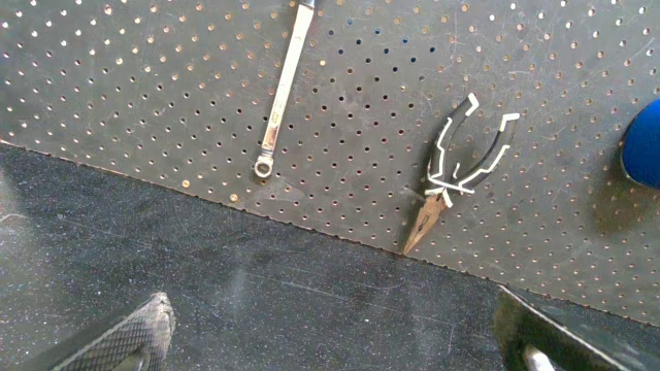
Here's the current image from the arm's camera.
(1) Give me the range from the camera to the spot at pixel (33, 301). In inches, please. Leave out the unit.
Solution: 8.8
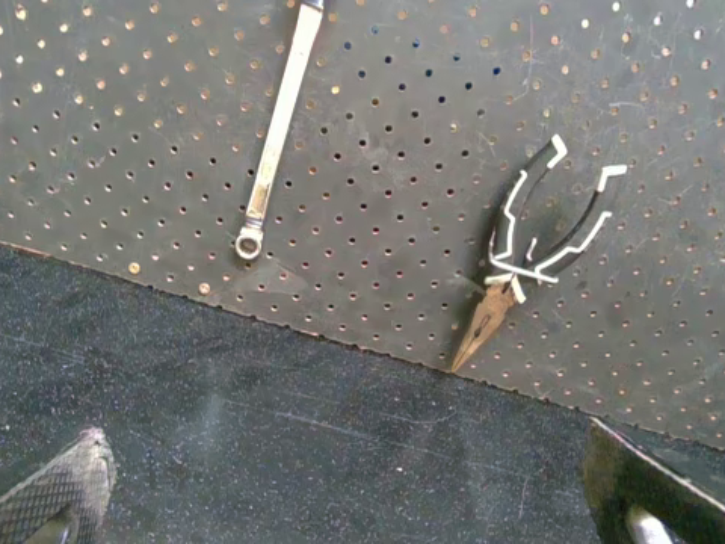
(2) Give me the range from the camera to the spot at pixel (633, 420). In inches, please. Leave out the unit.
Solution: 16.2
